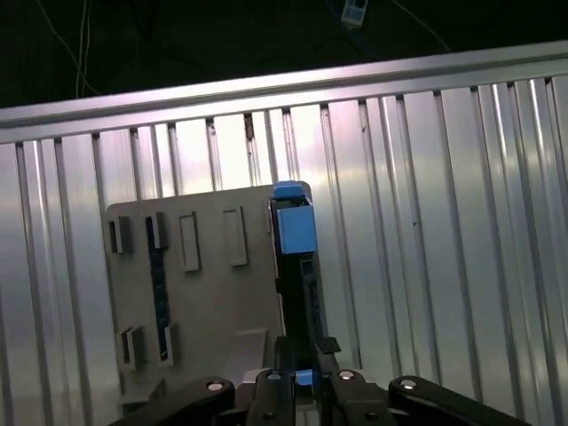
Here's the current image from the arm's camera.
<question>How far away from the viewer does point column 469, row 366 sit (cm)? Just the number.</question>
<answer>35.8</answer>
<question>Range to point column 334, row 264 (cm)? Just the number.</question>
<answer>36.1</answer>
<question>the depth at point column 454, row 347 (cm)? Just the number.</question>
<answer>35.9</answer>
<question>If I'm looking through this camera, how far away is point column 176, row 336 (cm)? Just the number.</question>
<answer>34.3</answer>
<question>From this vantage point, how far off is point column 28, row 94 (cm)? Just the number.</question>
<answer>121.1</answer>
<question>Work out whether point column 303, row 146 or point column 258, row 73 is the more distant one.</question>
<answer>point column 258, row 73</answer>
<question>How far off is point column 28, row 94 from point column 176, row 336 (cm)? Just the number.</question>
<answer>128.6</answer>
